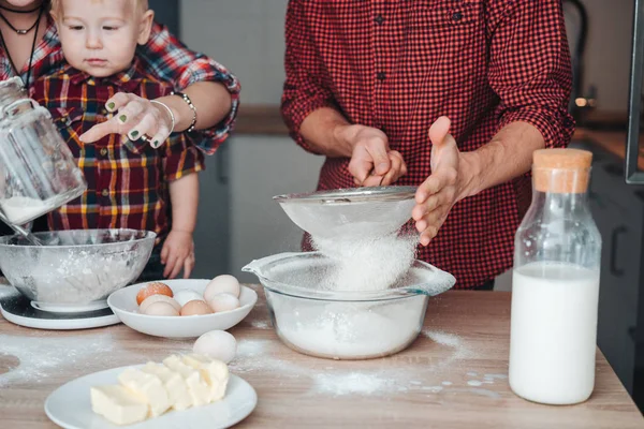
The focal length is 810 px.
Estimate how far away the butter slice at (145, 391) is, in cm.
92.6
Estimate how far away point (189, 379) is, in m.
0.954
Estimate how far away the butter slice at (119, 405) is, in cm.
91.4
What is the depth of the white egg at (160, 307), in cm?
120.9
